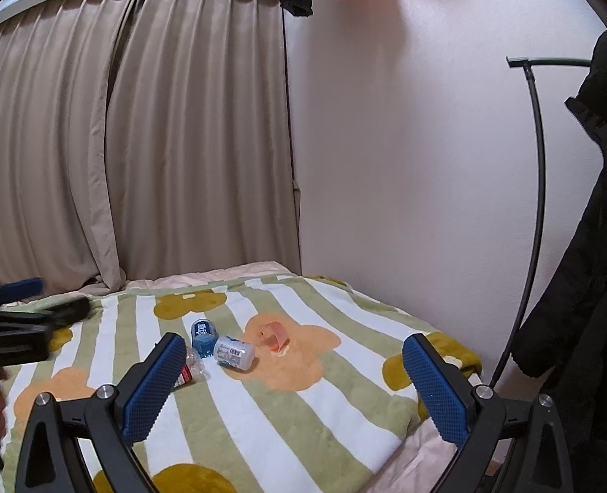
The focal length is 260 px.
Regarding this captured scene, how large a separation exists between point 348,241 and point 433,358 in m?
0.98

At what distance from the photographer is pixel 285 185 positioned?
4.378 ft

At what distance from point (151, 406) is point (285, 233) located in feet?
4.35

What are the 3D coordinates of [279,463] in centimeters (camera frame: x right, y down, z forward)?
(-3.0, 29.6, 26.3)

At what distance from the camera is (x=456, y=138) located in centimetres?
59.4

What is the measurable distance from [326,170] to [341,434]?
100.7 centimetres

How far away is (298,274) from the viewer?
140.6cm

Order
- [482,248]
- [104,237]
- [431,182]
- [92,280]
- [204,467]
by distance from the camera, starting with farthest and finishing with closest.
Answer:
1. [92,280]
2. [104,237]
3. [431,182]
4. [482,248]
5. [204,467]

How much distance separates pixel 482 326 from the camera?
1.917ft

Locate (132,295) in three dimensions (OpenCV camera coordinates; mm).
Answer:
(-606, 167, 764)

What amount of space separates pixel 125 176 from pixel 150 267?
0.46 metres

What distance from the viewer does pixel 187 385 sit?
0.42 metres

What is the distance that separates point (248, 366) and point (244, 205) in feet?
3.14

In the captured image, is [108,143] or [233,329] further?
[108,143]

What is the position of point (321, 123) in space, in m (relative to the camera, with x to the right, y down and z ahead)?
(0.085, -0.558, 1.087)

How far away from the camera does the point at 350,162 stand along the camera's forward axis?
0.98m

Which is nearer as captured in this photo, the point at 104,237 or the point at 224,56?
the point at 104,237

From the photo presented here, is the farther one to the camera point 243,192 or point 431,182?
point 243,192

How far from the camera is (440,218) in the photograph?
2.264 feet

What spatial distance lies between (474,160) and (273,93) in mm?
1092

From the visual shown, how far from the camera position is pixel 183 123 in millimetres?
1037

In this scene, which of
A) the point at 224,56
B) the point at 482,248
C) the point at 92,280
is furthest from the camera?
the point at 224,56

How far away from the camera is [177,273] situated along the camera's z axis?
1.17 m
